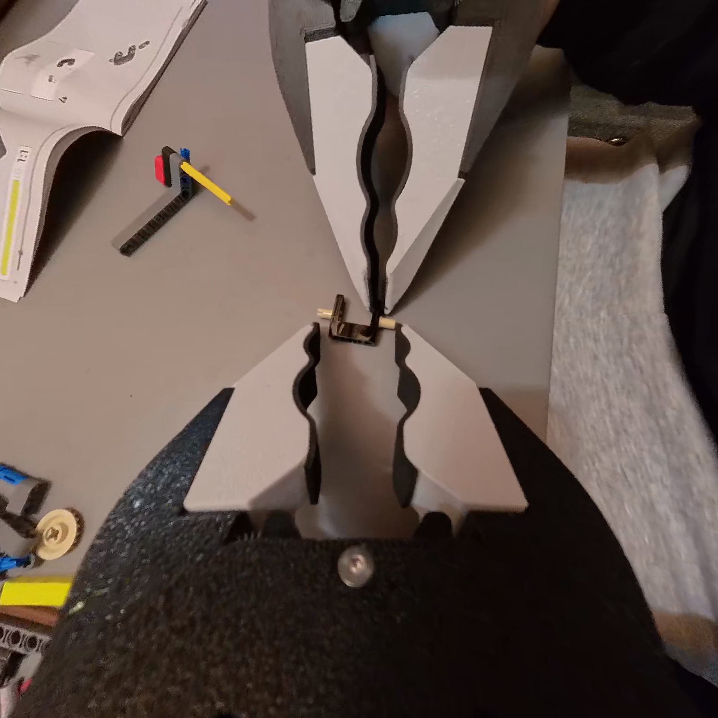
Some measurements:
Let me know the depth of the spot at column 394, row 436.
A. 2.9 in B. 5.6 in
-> B
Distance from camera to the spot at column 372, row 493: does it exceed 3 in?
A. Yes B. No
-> A
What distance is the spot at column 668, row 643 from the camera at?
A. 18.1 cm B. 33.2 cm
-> A
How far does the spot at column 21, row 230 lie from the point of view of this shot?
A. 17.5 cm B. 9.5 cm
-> A
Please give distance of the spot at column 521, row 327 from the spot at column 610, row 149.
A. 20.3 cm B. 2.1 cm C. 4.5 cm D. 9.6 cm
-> A
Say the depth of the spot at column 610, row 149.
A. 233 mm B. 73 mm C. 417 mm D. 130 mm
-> A
